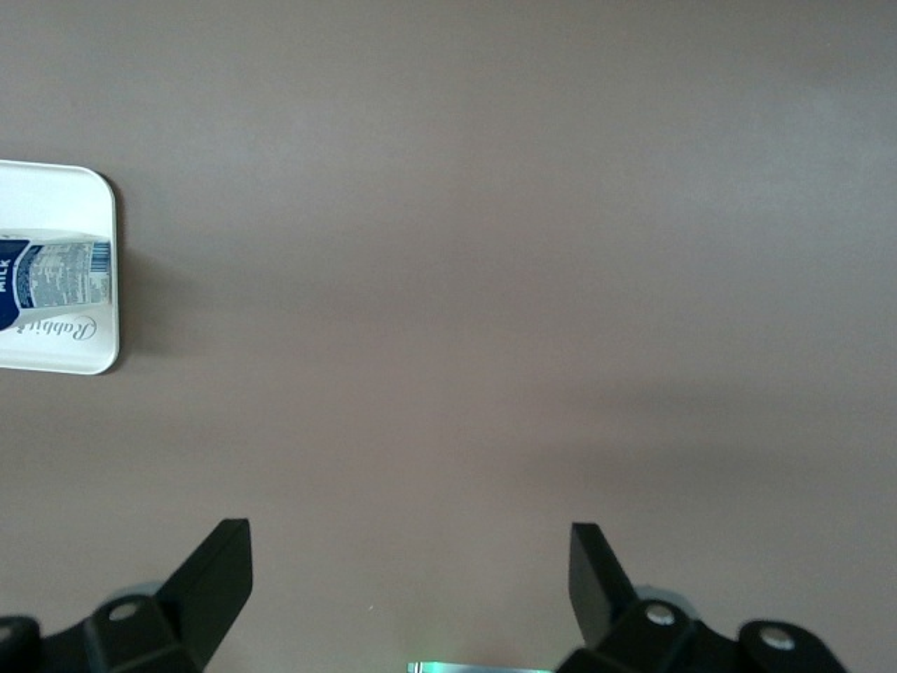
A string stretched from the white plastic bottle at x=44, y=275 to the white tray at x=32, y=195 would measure 127 mm.
